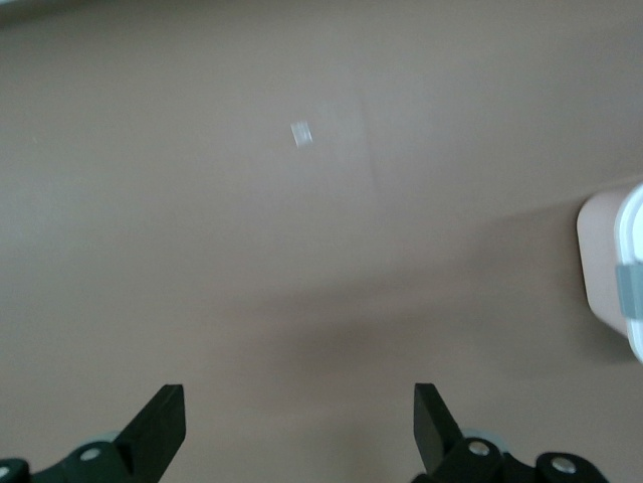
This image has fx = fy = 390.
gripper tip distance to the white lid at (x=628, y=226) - 44 cm
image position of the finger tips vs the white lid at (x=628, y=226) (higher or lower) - lower
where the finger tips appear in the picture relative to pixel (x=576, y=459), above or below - above
